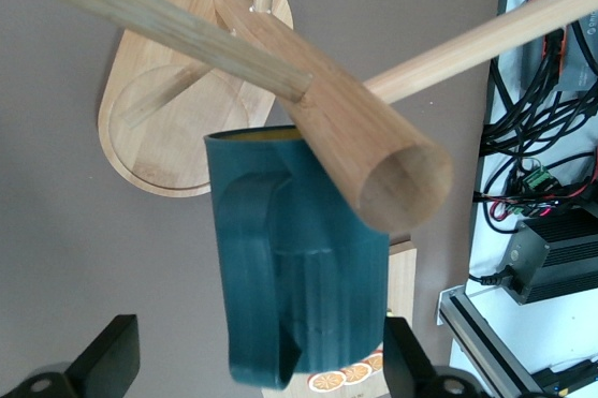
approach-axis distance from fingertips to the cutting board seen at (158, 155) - 8.5 inches
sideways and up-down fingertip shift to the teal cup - right: 0.6 inches, up: 1.4 inches
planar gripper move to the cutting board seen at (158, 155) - left: 4.2 inches, up: 2.7 inches
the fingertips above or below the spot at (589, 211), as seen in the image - below
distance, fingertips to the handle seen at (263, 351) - 0.9 inches
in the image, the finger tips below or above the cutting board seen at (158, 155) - below
